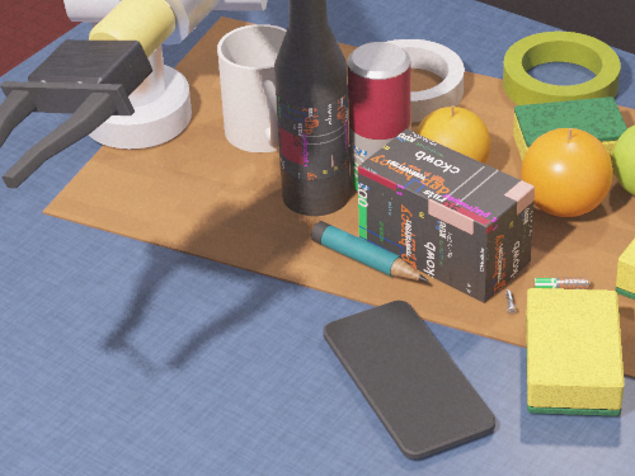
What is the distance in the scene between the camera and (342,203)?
147.3 centimetres

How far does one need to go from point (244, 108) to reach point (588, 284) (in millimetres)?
354

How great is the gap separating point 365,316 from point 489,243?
11.6 centimetres

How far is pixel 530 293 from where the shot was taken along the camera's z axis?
133.1 cm

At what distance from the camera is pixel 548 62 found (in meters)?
1.642

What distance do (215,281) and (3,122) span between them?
1.080 feet

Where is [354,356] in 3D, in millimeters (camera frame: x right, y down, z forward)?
(29, 92, 1319)

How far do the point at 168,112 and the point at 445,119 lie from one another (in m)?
0.258

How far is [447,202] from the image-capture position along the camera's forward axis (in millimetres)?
1346

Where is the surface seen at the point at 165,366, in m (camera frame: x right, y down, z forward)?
(-0.120, 0.101, 1.333)

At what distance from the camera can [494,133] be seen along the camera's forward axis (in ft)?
5.091

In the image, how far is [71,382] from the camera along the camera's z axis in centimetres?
132.3

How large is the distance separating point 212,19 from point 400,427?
0.614m

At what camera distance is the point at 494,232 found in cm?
133.5

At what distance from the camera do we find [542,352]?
127.9 centimetres

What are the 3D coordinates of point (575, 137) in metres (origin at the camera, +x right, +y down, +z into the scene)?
(0.218, -0.085, 1.423)

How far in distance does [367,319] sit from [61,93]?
0.347m

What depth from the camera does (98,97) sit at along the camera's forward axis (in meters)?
1.101
